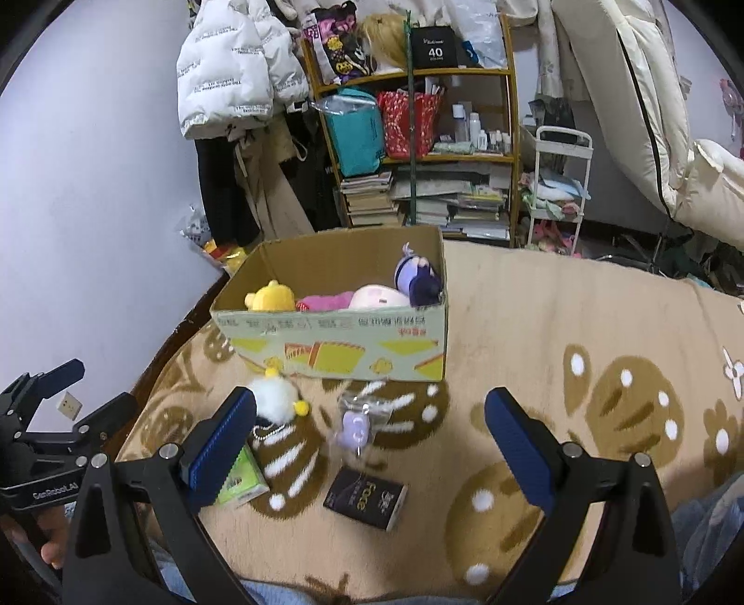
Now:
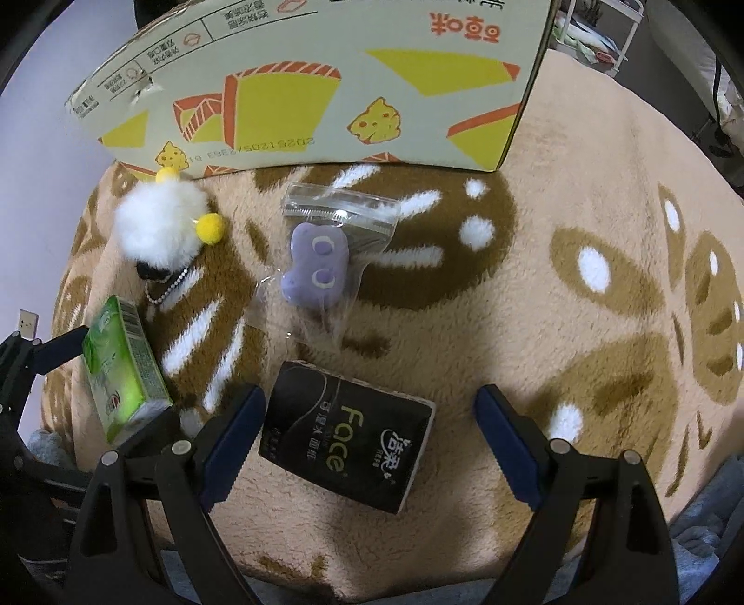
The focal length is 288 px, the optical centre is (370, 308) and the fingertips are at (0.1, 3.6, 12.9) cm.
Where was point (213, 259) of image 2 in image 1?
[301, 423]
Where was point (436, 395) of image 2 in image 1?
[410, 485]
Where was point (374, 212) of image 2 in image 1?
[381, 406]
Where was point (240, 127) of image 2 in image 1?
[318, 361]
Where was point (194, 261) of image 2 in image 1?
[290, 422]
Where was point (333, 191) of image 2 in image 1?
[362, 395]
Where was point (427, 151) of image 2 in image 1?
[406, 375]
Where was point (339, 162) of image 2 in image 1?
[365, 380]
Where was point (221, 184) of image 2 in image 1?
[301, 382]
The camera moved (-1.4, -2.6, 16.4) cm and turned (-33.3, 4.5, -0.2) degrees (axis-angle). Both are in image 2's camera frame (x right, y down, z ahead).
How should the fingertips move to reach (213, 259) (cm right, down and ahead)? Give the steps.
Same point in image 1: (301, 423)
Lens distortion: too large to triangulate
Depth ≈ 13.9 cm
Right of the camera ≈ -8.6 cm
Down from the camera ≈ -2.7 cm
From the fingertips = (right, down, depth) - fingertips = (-8.6, -2.7, 13.9) - (0.1, 3.6, 12.9) = (-8.7, -6.3, 1.0) cm
Between the fingers? no
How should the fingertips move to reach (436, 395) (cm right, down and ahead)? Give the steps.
Same point in image 1: (410, 485)
Lens distortion: too large to triangulate
Depth ≈ 11.8 cm
Right of the camera ≈ 2.9 cm
Down from the camera ≈ 3.7 cm
From the fingertips = (right, down, depth) - fingertips = (2.9, 3.7, 11.8) - (0.1, 3.6, 12.9) = (2.8, 0.1, -1.1) cm
Between the fingers? maybe
